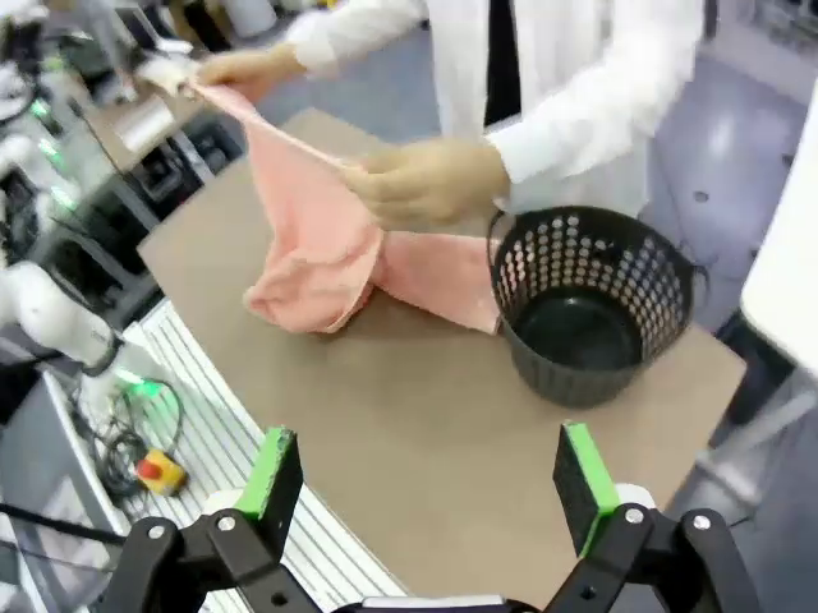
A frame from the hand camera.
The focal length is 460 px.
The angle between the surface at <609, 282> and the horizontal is 83°.
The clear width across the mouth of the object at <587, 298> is 9.1 in.
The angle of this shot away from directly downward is 33°.
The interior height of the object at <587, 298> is 7.6 in.
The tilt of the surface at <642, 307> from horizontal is 82°.
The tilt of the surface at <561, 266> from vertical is 9°.
